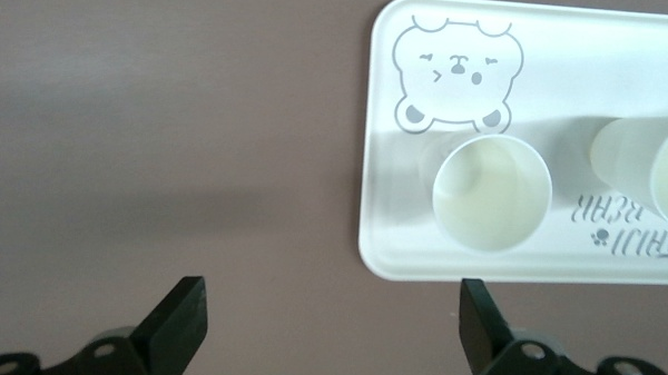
Q: lateral offset of the tray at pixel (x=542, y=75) from the end effector's fingertips. (Unit: m) Number only. Use signs: + is right.
A: +0.154
Q: Work out how far left or right the cup at pixel (x=654, y=160) is from the claw. (Unit: m) Number only. Positive means right.
A: +0.197
Q: In the wrist cam, what up/down offset separates the end effector's pointing axis from the cup at pixel (x=654, y=160) in m? Number only. Use signs: + is down.
A: -0.038
Q: How deep is the tray relative to the fingertips, in the gripper's pointing direction in m? Number only.
A: 0.185
Q: Forward distance along the tool axis, fingertips to the cup at pixel (x=654, y=160) in m? Number only.
A: 0.112
